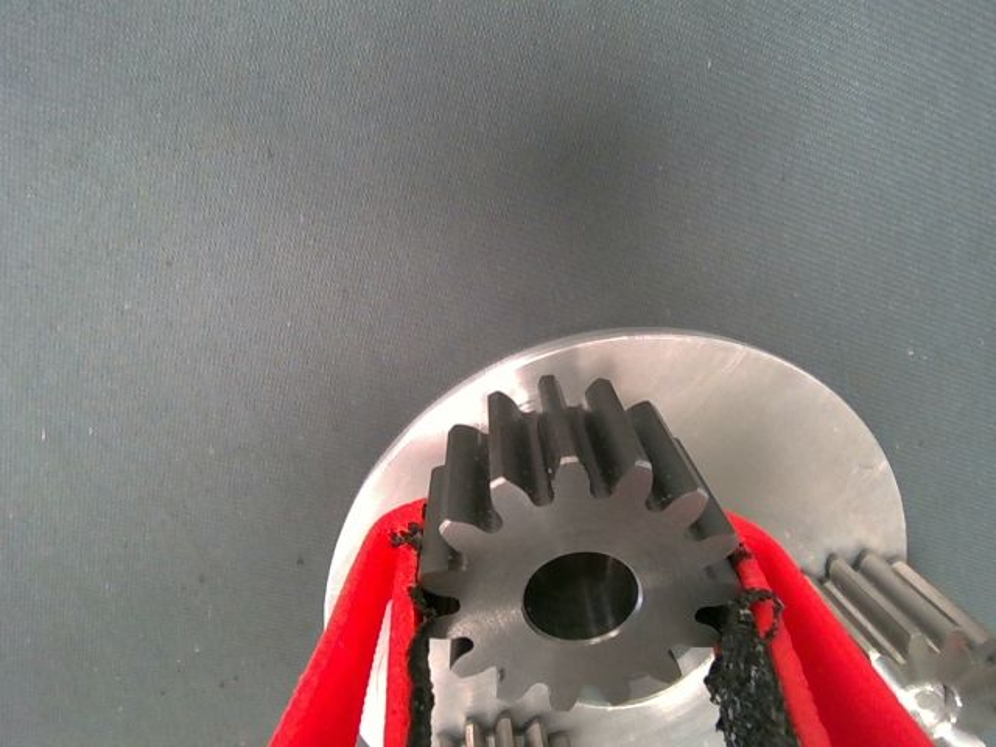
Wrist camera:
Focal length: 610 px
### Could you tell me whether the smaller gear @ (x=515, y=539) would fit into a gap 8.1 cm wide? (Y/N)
Y

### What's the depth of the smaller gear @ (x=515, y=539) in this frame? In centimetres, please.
7.6 cm

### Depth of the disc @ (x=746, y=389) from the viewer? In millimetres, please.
126 mm

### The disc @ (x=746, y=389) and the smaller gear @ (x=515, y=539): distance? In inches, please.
2.9 in

